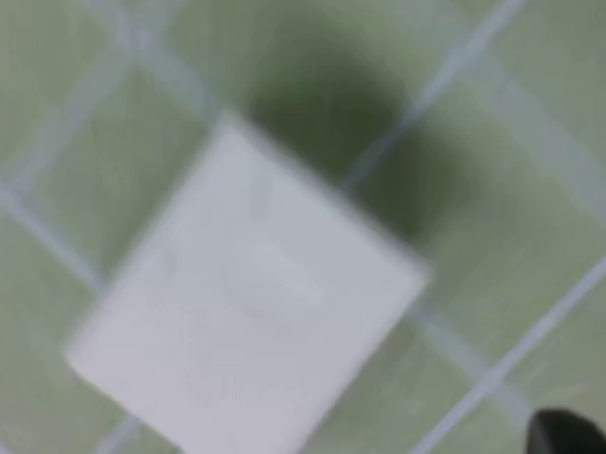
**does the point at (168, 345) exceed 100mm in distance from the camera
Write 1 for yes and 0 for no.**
1

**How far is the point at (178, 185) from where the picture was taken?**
About 244mm.

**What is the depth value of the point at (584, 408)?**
About 255mm.

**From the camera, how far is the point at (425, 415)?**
About 255mm.

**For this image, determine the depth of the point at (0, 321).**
About 248mm.

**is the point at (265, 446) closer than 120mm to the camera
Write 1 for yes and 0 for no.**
0

